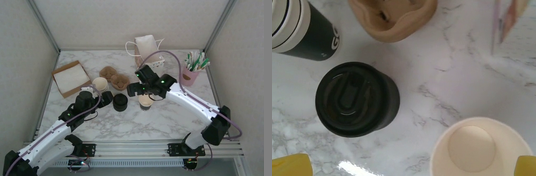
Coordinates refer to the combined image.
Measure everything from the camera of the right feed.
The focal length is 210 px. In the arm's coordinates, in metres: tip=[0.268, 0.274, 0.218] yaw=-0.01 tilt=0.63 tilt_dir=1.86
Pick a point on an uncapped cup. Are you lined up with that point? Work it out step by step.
Uncapped cup: at (480, 163)
Spot straight below the gripper: (435, 142)
Gap right in the picture ≈ 0.046 m
Gap up in the picture ≈ -0.036 m
Picture right, in the arm's axes = (cos(yaw), sin(yaw)) = (cos(-0.01), sin(-0.01)) = (1.000, -0.010)
Picture up, in the arm's axes = (-sin(yaw), cos(yaw)) = (0.010, 1.000)
Move = gap right · picture right + gap up · picture up = 0.046 · (1.000, -0.010) + (-0.036) · (0.010, 1.000) = (0.046, -0.036) m
New position = tip + move = (0.268, 0.274) + (0.046, -0.036) = (0.314, 0.238) m
Length of the move = √(0.046² + (-0.036)²) = 0.058 m
Lined up (within 0.02 m)? 0.058 ≥ 0.02, so no
